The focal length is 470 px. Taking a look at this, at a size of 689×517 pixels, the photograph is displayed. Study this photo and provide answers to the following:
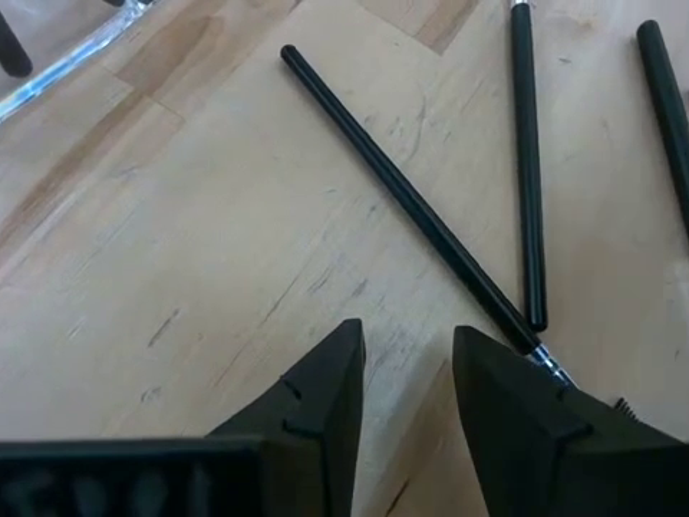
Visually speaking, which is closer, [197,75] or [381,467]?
[381,467]

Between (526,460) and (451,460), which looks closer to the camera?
(526,460)

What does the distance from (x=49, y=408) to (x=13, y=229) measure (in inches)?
1.58

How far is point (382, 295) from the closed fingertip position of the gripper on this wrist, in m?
0.014

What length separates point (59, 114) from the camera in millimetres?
115

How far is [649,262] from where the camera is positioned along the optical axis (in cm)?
12.7

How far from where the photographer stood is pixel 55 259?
0.105 metres

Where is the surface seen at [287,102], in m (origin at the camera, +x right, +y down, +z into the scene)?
(-0.015, -0.041, 0.125)

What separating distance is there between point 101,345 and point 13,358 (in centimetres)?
1.7

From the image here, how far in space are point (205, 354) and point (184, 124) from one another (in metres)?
0.058

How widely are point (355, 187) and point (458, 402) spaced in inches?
2.29

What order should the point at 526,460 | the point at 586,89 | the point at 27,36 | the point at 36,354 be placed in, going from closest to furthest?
the point at 526,460 < the point at 36,354 < the point at 27,36 < the point at 586,89

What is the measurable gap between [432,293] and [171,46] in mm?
94

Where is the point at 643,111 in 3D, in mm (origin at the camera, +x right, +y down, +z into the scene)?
(96, -47, 143)

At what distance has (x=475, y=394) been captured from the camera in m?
0.087

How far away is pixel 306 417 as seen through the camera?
0.064 metres

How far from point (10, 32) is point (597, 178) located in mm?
159

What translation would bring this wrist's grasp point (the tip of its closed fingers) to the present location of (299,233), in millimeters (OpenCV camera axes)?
(-27, -26, 6)

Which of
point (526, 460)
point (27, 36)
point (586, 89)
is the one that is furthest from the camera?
point (586, 89)

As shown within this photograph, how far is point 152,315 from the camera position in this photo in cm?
10.4

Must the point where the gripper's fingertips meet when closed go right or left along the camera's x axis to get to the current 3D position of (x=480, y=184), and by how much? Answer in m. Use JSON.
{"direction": "right", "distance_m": 0.021}

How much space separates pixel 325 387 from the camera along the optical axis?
0.241 ft

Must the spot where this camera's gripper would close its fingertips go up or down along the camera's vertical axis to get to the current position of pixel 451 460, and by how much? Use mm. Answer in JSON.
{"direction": "down", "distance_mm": 26}

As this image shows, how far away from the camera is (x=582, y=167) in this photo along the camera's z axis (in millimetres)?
133

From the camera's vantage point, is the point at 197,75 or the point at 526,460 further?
the point at 197,75

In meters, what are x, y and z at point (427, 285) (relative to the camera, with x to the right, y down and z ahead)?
(0.021, 0.007, 0.115)

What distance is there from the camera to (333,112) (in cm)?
12.4
